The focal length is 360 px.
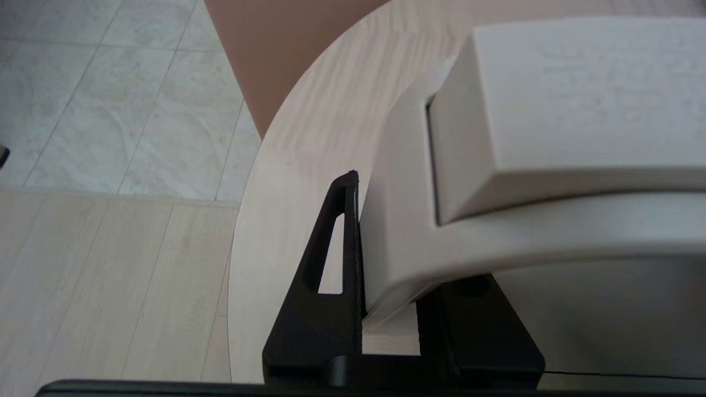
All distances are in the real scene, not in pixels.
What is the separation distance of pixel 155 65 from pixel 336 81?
1.318 m

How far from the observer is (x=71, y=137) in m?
1.190

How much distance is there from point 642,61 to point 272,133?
0.244m

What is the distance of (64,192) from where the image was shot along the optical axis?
110.8 centimetres

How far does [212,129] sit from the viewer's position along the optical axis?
119.5 centimetres

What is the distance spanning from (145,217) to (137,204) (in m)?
0.054

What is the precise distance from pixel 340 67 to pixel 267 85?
349 millimetres

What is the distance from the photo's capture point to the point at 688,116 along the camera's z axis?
1.90 inches

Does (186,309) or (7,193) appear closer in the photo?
(186,309)

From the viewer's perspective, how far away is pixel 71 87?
1.276 meters

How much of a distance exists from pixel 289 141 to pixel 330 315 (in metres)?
0.203

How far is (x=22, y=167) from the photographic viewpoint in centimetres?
114.7

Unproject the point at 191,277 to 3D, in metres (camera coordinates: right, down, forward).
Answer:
(-0.458, 0.206, 1.002)

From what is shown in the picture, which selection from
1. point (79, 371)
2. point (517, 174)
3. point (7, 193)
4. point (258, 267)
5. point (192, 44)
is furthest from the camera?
point (192, 44)

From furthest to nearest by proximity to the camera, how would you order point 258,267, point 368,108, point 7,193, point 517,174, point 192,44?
1. point 192,44
2. point 7,193
3. point 368,108
4. point 258,267
5. point 517,174

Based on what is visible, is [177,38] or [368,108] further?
[177,38]

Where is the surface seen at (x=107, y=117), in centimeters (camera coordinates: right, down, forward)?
(-84.6, -29.4, 121.9)

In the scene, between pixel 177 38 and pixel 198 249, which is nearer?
pixel 198 249

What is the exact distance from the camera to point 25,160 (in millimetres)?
1158

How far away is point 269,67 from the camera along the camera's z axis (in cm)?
57.0

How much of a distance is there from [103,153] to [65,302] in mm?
476

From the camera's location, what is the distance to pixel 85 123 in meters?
1.212

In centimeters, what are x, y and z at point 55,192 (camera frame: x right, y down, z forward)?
(-93.2, -3.6, 110.9)
